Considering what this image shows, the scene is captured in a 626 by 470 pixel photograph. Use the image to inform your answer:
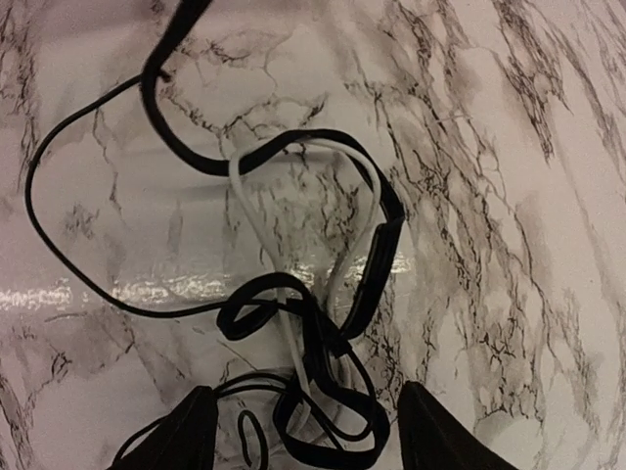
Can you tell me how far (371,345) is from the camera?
0.419ft

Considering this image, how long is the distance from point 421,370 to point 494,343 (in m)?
0.042

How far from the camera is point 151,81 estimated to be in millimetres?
126

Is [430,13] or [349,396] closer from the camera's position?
[349,396]

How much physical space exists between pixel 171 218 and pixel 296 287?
2.12 inches

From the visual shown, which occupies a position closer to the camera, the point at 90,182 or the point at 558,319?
the point at 90,182

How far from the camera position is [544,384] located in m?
0.140

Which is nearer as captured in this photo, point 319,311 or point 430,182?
point 319,311

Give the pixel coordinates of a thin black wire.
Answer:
(60, 258)

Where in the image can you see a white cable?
(256,221)

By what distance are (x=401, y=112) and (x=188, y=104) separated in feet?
0.307

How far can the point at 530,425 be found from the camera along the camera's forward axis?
0.136 meters

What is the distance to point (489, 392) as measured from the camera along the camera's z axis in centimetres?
13.4

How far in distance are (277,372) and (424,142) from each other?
0.380 feet

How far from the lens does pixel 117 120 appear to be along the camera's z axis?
12.2 centimetres

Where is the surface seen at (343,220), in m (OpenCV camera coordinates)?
(0.015, -0.005, 0.132)

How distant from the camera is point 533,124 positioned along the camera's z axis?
0.158m

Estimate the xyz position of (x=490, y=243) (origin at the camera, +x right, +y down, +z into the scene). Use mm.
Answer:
(87, 5, 142)

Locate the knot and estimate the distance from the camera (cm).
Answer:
(323, 382), 11.8 cm

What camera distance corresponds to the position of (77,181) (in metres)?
0.117
